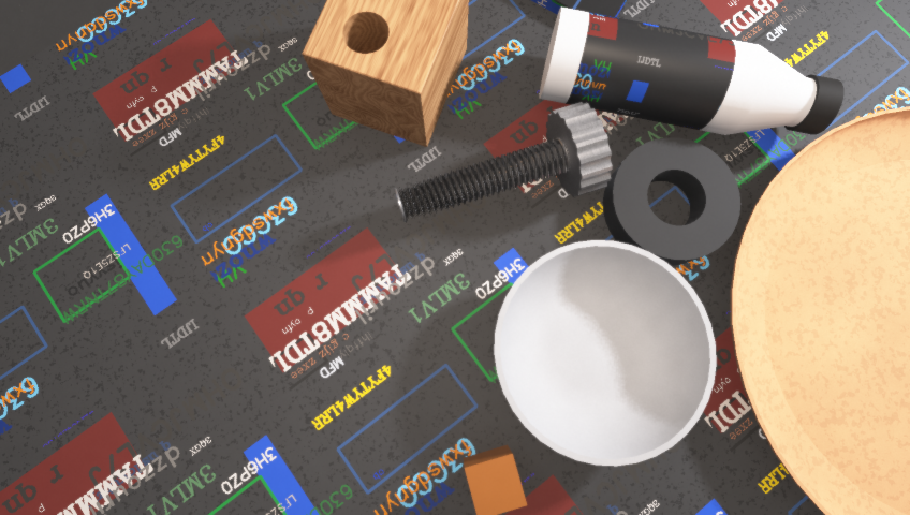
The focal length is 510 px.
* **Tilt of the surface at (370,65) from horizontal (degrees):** 0
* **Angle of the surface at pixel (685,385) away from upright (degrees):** 33
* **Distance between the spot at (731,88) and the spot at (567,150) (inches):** 3.5
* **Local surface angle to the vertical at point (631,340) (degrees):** 90
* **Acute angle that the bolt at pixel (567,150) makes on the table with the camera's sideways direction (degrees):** 18
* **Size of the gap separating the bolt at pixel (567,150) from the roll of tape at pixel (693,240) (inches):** 0.2
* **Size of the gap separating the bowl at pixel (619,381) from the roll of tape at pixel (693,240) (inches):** 0.3
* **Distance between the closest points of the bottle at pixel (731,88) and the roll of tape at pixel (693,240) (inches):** 0.3
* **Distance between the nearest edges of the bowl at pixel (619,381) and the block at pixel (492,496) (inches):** 0.6
